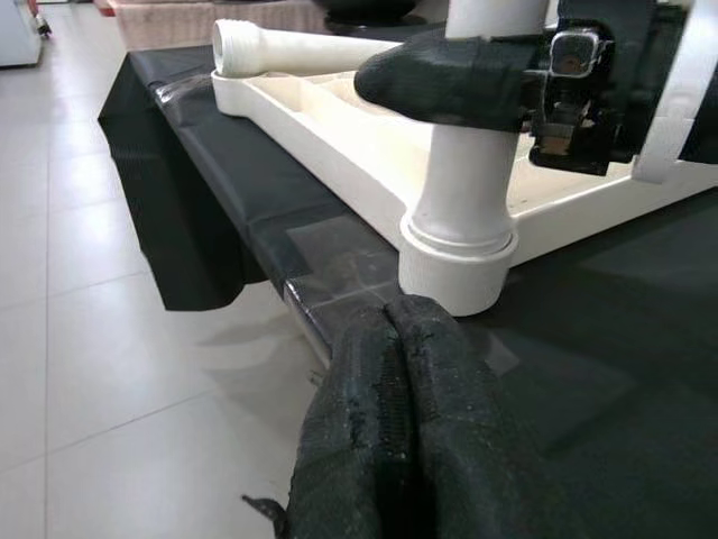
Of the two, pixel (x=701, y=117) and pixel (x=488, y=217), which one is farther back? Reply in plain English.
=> Of the two, pixel (x=701, y=117) and pixel (x=488, y=217), the farther is pixel (x=488, y=217).
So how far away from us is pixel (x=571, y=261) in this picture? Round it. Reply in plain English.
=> Pixel (x=571, y=261) lies at roughly 0.24 m from the camera.
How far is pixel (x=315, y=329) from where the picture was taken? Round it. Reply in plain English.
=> The range from the camera to pixel (x=315, y=329) is 0.20 m.
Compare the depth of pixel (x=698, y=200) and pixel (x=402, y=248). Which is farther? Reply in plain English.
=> In terms of distance to the camera, between pixel (x=698, y=200) and pixel (x=402, y=248) the larger belongs to pixel (x=698, y=200).
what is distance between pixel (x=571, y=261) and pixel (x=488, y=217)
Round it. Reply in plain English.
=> The actual distance between pixel (x=571, y=261) and pixel (x=488, y=217) is close to 0.08 m.
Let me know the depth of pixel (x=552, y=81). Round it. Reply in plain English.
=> The camera depth at pixel (x=552, y=81) is 0.13 m.
